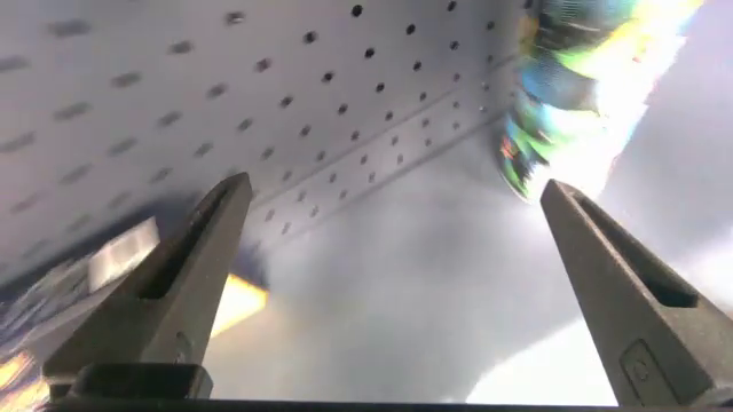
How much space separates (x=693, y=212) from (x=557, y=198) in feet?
0.629

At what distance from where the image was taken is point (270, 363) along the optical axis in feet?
0.822

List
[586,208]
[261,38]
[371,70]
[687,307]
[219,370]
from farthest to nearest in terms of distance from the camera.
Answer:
1. [219,370]
2. [371,70]
3. [261,38]
4. [586,208]
5. [687,307]

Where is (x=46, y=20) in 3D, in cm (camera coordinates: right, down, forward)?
(-10.4, -6.3, 12.3)

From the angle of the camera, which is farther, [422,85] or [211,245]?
[422,85]

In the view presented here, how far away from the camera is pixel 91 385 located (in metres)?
0.060

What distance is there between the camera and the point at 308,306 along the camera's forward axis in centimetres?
26.3

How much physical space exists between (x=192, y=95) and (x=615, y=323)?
17.5 centimetres

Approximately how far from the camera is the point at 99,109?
153 mm

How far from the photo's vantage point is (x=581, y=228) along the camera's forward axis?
0.100m

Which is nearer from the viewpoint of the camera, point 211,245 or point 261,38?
point 211,245

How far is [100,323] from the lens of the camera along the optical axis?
0.071 metres

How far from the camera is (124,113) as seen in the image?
0.524ft

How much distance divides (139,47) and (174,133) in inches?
1.73

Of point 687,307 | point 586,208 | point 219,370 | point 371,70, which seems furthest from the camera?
point 219,370

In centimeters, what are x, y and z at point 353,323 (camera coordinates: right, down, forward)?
(-0.8, 7.3, 25.0)

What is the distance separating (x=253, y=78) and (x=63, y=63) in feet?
0.229

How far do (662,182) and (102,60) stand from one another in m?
0.314

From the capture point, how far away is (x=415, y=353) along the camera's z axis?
233 mm

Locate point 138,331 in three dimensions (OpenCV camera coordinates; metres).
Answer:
(-0.042, 0.022, 0.070)

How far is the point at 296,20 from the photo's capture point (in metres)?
0.164

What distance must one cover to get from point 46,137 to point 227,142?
0.073 meters

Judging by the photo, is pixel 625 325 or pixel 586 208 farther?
pixel 586 208
